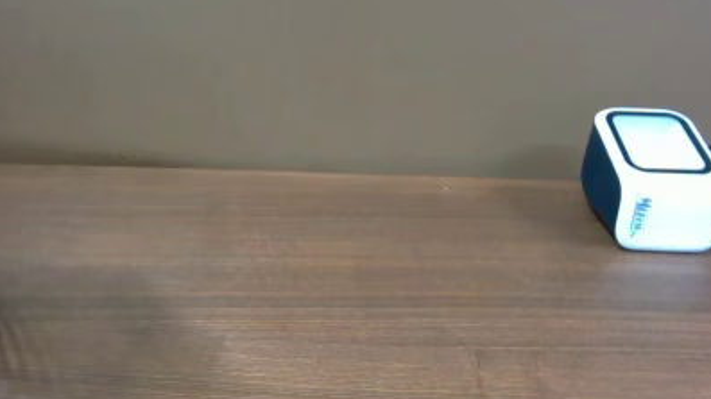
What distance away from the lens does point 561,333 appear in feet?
1.314

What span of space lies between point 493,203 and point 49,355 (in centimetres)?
41.2

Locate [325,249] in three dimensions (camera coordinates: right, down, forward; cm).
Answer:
(-2.6, 4.3, 48.6)

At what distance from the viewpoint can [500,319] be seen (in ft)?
1.349

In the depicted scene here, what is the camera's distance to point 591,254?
499 mm

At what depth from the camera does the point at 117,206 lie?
0.535 metres

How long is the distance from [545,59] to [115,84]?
43.6 cm

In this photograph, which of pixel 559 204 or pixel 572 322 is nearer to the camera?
pixel 572 322

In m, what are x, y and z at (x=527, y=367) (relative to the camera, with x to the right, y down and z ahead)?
(0.107, 0.106, 0.366)

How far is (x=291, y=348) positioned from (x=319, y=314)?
4.2 cm

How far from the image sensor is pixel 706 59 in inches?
23.52

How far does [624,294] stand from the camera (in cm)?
44.8

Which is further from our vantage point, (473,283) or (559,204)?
(559,204)

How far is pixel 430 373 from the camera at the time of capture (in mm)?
357

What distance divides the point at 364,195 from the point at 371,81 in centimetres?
11.8

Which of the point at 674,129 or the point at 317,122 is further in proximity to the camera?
the point at 317,122

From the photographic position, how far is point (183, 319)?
0.390 m

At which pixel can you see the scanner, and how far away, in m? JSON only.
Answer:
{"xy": [658, 181], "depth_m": 0.492}
